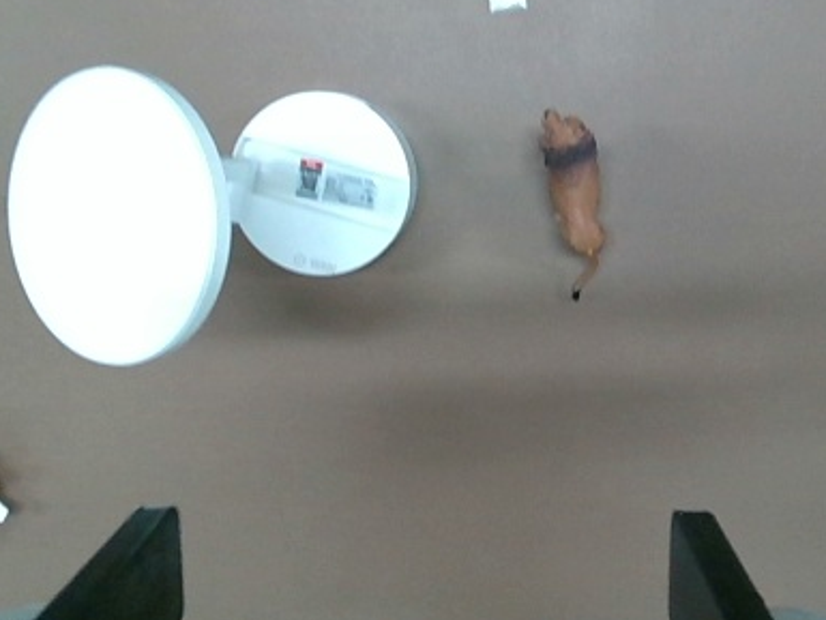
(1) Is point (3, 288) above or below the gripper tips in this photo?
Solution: Above
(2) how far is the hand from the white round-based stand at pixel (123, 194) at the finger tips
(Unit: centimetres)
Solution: About 21.7 centimetres
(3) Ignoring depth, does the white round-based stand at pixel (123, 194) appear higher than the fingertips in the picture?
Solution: Yes
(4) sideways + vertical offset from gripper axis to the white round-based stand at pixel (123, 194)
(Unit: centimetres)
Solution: Left by 13.0 centimetres, up by 5.6 centimetres
